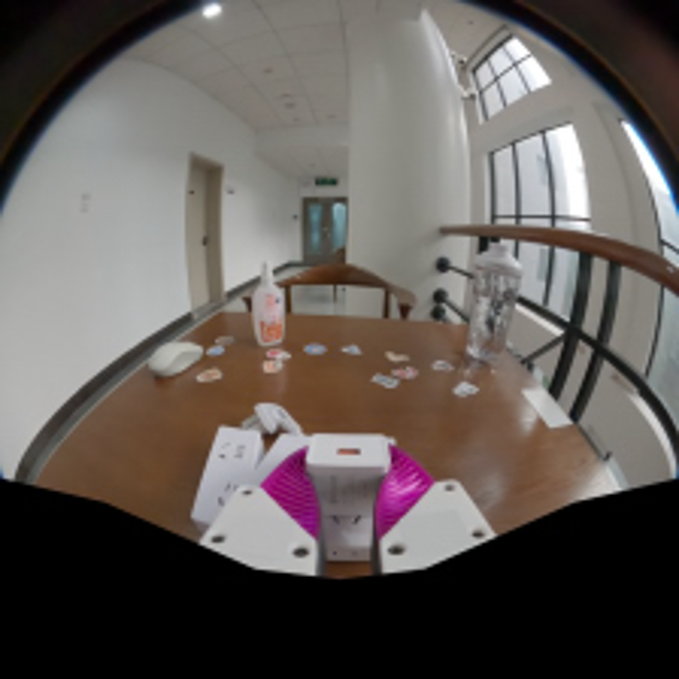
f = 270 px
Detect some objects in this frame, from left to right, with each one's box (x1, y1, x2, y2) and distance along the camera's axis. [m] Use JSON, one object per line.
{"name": "white computer mouse", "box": [149, 343, 203, 376], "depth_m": 0.348}
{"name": "white box", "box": [191, 427, 264, 524], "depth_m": 0.189}
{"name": "small sticker", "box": [197, 367, 221, 382], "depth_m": 0.370}
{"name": "white box", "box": [200, 485, 321, 576], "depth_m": 0.069}
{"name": "brown wooden chair", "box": [242, 264, 415, 321], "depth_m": 1.141}
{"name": "white glue bottle", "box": [252, 264, 285, 346], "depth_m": 0.435}
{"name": "white box", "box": [306, 433, 391, 518], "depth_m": 0.117}
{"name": "white box", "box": [379, 479, 494, 573], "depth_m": 0.069}
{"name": "clear plastic water bottle", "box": [467, 242, 521, 364], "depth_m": 0.346}
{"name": "white paper card", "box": [521, 388, 573, 427], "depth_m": 0.294}

